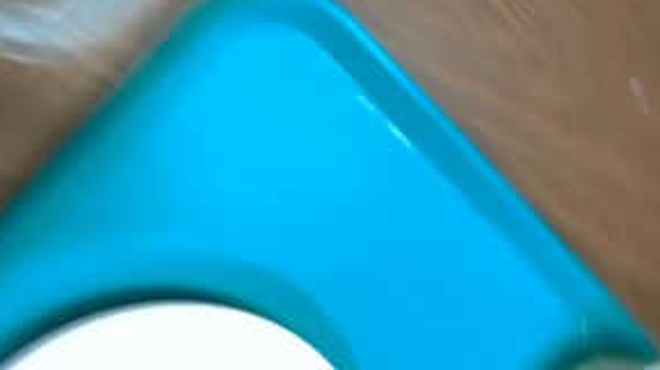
**Question:** camera to pixel (85,90) distance pls
I need it in centimeters.
**Answer:** Its depth is about 28cm.

**Question:** Could you check which is nearer to the camera, pixel (592,190) or pixel (53,69)?
**Answer:** Pixel (53,69) is the nearer one.

**Question:** Not the pixel distance, the real one: how far is pixel (562,33) from pixel (629,140), in centimeters?
**Answer:** Close to 7cm.

